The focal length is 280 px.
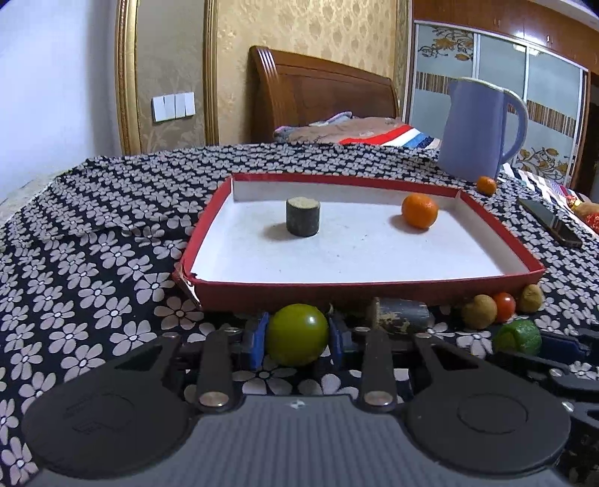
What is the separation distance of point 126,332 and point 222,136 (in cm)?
112.6

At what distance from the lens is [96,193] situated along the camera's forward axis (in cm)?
38.3

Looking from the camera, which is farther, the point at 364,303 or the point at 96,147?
the point at 96,147

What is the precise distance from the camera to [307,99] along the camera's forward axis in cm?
134.1

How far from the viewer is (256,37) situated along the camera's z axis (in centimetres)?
103.2

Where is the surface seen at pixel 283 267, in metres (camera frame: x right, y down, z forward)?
(-0.011, 0.015, 0.238)

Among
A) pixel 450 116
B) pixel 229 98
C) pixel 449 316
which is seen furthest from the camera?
pixel 229 98

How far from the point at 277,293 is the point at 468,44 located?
155.30 inches

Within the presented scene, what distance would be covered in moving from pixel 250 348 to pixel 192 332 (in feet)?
0.30

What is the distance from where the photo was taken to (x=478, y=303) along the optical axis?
0.586 feet

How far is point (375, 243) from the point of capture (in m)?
0.28

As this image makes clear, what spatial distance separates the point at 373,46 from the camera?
1.89 metres

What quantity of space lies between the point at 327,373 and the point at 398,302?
63 millimetres

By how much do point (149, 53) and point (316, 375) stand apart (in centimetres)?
103.9

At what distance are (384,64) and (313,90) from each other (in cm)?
138.0

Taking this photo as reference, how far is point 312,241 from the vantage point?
27.4 cm

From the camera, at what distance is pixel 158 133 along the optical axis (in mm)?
851

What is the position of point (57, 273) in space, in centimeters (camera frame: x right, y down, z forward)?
(-24.8, 2.5, 21.1)

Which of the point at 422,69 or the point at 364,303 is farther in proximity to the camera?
the point at 422,69

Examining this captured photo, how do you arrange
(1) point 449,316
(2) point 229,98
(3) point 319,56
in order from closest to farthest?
(1) point 449,316, (2) point 229,98, (3) point 319,56

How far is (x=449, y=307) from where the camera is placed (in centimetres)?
20.3

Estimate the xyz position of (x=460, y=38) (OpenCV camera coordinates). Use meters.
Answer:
(2.042, -2.631, 2.289)

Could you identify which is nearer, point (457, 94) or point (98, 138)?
point (457, 94)
